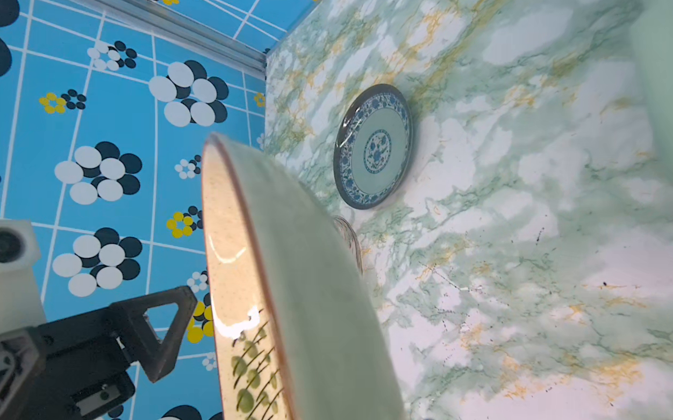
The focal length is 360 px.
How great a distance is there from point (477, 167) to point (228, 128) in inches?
24.30

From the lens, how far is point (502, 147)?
32.9cm

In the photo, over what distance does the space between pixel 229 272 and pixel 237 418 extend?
69mm

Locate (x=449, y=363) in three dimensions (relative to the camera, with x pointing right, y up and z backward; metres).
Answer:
(0.116, -0.146, -0.343)

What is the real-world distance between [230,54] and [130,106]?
227mm

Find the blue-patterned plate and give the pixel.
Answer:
(373, 147)

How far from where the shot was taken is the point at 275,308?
2.52 inches

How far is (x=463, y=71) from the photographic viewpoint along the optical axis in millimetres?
380

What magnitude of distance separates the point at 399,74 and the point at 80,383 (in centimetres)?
42.4

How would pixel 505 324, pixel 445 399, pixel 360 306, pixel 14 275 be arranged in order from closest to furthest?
pixel 360 306 < pixel 14 275 < pixel 505 324 < pixel 445 399

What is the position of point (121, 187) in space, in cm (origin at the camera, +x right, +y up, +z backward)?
(-37.1, 3.4, -69.8)

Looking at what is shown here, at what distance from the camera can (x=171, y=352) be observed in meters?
0.290

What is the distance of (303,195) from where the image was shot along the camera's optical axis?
87 millimetres

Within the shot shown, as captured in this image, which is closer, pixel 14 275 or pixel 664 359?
pixel 664 359

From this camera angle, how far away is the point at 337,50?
23.18 inches

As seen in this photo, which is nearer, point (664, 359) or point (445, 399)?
point (664, 359)

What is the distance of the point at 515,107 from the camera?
32.4 cm

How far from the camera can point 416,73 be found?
1.437ft
